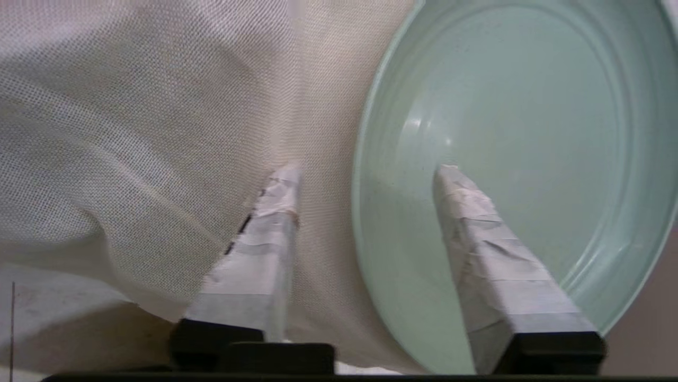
<question>Find the distance between pixel (18, 297) and the camera.</question>
<answer>18.9 inches</answer>
<question>Find the distance between pixel (596, 69) and the camera.</question>
<answer>7.3 inches</answer>
<question>Find the distance between pixel (590, 42) and the camera.</question>
<answer>7.0 inches</answer>
<question>Find the distance between pixel (83, 318) and the camera.</question>
<answer>20.5 inches</answer>
<question>Find the distance between pixel (8, 289) and the camera.</question>
<answer>18.6 inches</answer>
<question>Find the distance between pixel (582, 49) and the camera.</question>
<answer>7.0 inches</answer>
<question>How far are pixel (18, 297) and pixel (109, 304) from each other?</question>
<answer>4.3 inches</answer>
